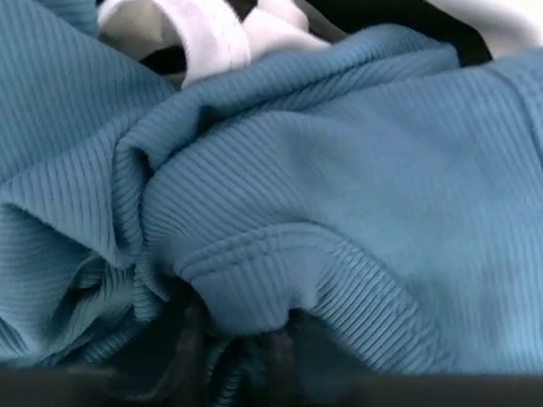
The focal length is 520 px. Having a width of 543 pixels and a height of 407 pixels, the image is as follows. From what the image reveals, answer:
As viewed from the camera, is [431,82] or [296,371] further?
[431,82]

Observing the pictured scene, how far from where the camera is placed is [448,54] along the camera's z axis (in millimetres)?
110

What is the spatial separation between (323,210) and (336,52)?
33mm

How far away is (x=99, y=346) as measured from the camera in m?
0.120

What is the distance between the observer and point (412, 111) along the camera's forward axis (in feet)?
0.343

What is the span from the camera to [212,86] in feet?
0.331

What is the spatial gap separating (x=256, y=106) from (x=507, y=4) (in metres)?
0.055

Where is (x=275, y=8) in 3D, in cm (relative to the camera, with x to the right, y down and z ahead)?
(0.1, -4.2, 11.2)

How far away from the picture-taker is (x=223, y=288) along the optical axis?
98 millimetres

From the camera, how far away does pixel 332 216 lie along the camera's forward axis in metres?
0.101

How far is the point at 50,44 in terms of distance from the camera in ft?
0.308

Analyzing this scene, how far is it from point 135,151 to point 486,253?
2.88 inches

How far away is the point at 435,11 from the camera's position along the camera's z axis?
109mm

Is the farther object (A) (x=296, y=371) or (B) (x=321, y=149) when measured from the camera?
(B) (x=321, y=149)

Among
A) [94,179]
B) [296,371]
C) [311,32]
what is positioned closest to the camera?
[296,371]

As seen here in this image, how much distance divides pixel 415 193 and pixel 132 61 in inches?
2.47

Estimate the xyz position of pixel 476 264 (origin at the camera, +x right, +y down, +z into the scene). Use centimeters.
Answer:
(4.1, 1.2, 10.6)

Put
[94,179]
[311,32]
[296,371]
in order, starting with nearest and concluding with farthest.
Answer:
[296,371]
[94,179]
[311,32]

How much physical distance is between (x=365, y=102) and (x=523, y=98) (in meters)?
0.029

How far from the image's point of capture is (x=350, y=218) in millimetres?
102

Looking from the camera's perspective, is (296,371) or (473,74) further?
(473,74)

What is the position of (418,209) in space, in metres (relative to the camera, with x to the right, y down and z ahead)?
(0.029, 0.001, 0.104)

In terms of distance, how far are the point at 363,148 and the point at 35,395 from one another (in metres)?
0.081
